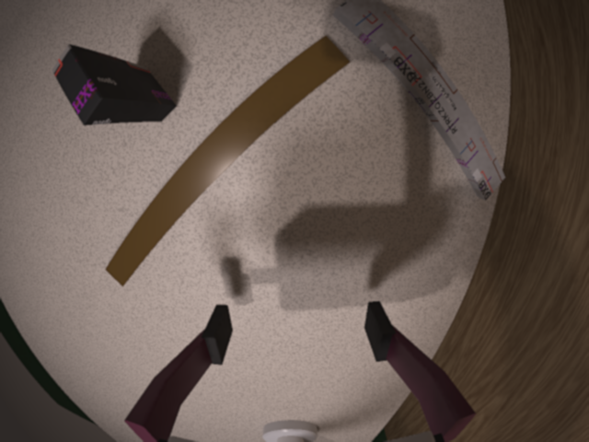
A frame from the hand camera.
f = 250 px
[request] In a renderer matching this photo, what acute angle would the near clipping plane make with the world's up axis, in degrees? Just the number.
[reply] 69
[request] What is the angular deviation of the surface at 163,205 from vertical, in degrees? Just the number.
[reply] 90
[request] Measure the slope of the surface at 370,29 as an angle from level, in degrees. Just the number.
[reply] 0
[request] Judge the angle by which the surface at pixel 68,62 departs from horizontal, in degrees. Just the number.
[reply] 0
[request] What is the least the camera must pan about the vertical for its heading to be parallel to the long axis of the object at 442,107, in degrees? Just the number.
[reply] 42
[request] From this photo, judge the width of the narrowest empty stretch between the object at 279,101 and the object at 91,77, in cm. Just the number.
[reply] 3.4
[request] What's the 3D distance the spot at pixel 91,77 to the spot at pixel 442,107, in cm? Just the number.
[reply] 20.5
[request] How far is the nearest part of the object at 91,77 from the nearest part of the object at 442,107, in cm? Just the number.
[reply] 12.4
